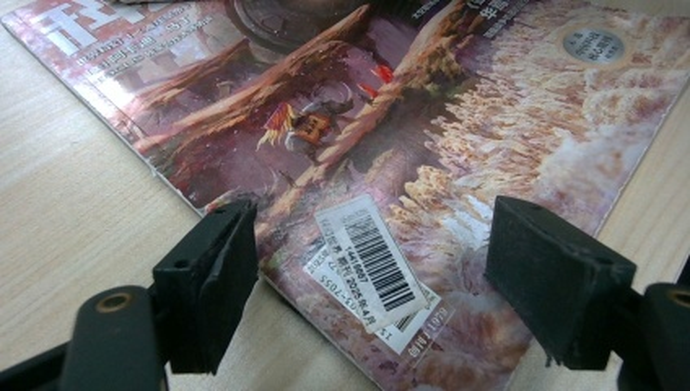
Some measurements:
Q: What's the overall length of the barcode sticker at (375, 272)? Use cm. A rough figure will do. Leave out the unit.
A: 4
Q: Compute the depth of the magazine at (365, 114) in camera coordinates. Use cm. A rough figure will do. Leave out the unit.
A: 13
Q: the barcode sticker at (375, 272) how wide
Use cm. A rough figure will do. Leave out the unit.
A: 2
